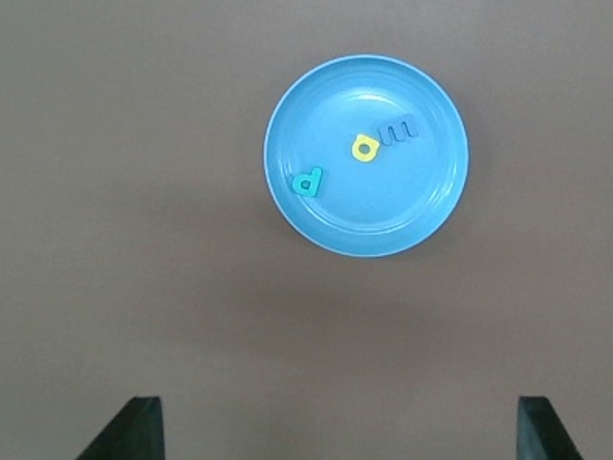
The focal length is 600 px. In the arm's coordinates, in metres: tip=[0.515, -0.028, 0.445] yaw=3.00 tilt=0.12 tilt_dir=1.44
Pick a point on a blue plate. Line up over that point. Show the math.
Blue plate: pixel (367, 145)
Where the gripper would land: (369, 155)
Offset right in the image ≈ -0.002 m
Offset up in the image ≈ 0.010 m
Image right, in the arm's axes = (cos(yaw), sin(yaw)) = (cos(3.00), sin(3.00)) = (-0.990, 0.141)
Image up, in the arm's axes = (-sin(yaw), cos(yaw)) = (-0.141, -0.990)
Move = offset right × image right + offset up × image up = -0.002 × (-0.990, 0.141) + 0.010 × (-0.141, -0.990) = (0.001, -0.010) m
New position = tip + move = (0.515, -0.028) + (0.001, -0.010) = (0.516, -0.038) m
Distance to move = √(0.001² + (-0.010)²) = 0.010 m
Lined up before moving (within 0.02 m)? 0.010 < 0.02, so yes
